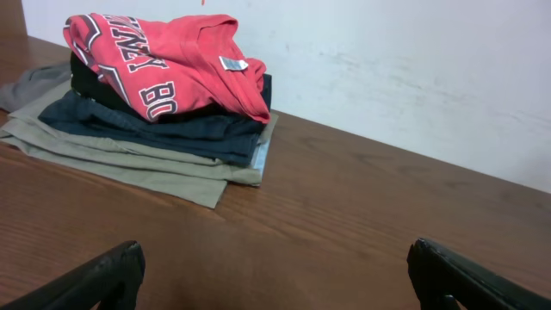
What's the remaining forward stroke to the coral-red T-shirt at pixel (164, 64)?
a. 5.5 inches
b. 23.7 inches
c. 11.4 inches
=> c. 11.4 inches
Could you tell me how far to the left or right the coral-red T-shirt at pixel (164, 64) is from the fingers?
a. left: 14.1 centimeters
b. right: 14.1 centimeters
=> a. left: 14.1 centimeters
